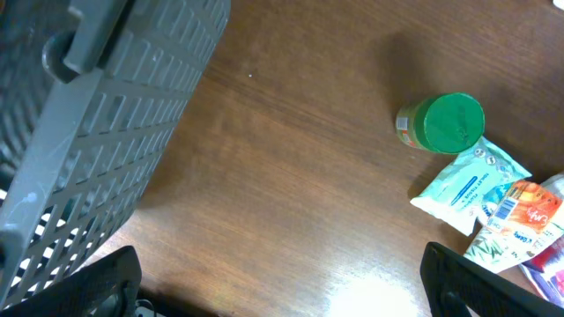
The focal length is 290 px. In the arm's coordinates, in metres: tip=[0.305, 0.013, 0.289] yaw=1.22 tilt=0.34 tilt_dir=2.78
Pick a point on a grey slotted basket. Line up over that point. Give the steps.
Grey slotted basket: pixel (112, 113)
Going straight down, the gripper lands at: (282, 159)
Gap right in the image ≈ -0.105 m
Gap up in the image ≈ 0.051 m
Image right, in the arm's axes = (cos(yaw), sin(yaw)) = (cos(1.22), sin(1.22)) = (0.344, 0.939)
Image up, in the arm's axes = (-sin(yaw), cos(yaw)) = (-0.939, 0.344)
Move = gap right × image right + gap up × image up = -0.105 × (0.344, 0.939) + 0.051 × (-0.939, 0.344) = (-0.084, -0.081) m
Target = tip + move = (0.305, 0.013) + (-0.084, -0.081) = (0.221, -0.068) m
Distance to move = √((-0.084)² + (-0.081)²) = 0.117 m
Already lined up (within 0.02 m)? 0.117 ≥ 0.02, so no
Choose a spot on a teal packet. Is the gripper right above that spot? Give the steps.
Teal packet: pixel (482, 170)
Going straight down, the gripper lands at: (282, 159)
Gap right in the image ≈ 0.245 m
Gap up in the image ≈ -0.006 m
Image right, in the arm's axes = (cos(yaw), sin(yaw)) = (cos(1.22), sin(1.22)) = (0.344, 0.939)
Image up, in the arm's axes = (-sin(yaw), cos(yaw)) = (-0.939, 0.344)
Move = gap right × image right + gap up × image up = 0.245 × (0.344, 0.939) + (-0.006) × (-0.939, 0.344) = (0.090, 0.228) m
Target = tip + move = (0.305, 0.013) + (0.090, 0.228) = (0.395, 0.241) m
Distance to move = √(0.090² + 0.228²) = 0.245 m
Lined up (within 0.02 m)? 0.245 ≥ 0.02, so no
